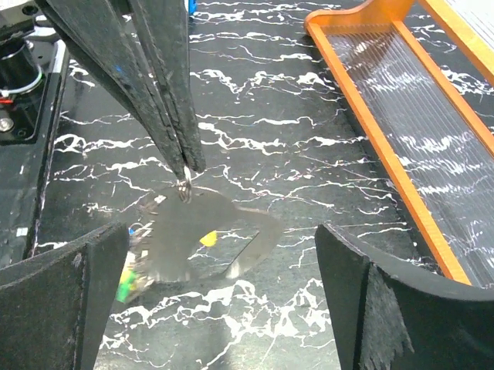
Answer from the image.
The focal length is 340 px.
If an outpainting tool extended the scene outward past the yellow key at column 208, row 239, away from the green key at column 129, row 287, which border would grow, right or left? Return JSON. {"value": "right"}
Which half of the photo could you skip when looking for the green key at column 129, row 287, right or left? Return JSON. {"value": "right"}
